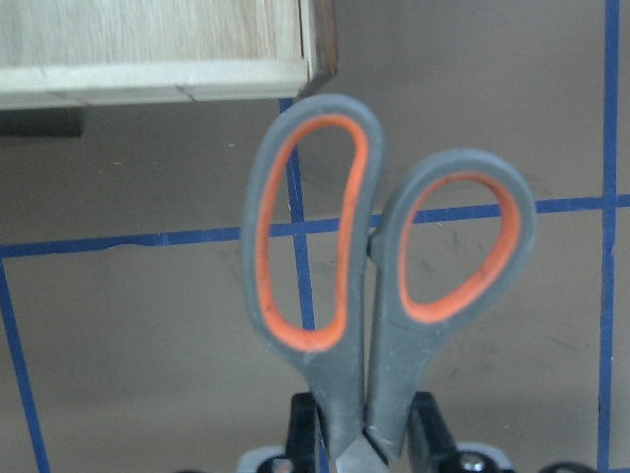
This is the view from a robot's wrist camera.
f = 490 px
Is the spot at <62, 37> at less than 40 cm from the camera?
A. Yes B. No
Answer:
A. Yes
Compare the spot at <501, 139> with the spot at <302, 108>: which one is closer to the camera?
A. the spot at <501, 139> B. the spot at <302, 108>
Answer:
B. the spot at <302, 108>
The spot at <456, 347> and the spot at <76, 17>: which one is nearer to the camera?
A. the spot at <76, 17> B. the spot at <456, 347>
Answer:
A. the spot at <76, 17>
